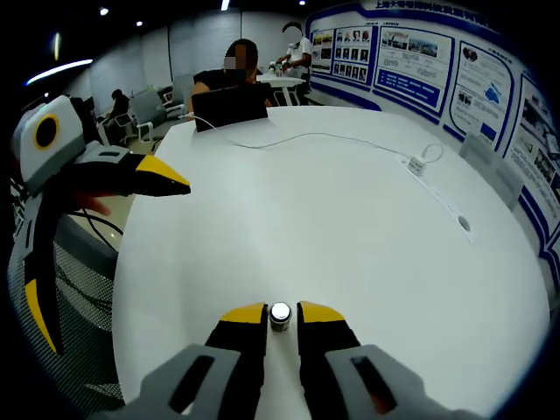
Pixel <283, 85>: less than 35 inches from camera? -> Nope.
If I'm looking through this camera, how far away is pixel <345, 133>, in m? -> About 0.459 metres.
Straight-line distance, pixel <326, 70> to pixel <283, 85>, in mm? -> About 2106 millimetres.
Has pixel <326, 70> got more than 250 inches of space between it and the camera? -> Nope.
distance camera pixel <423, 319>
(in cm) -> About 13.8 centimetres.
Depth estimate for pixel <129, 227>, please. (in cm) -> About 21.8 centimetres.
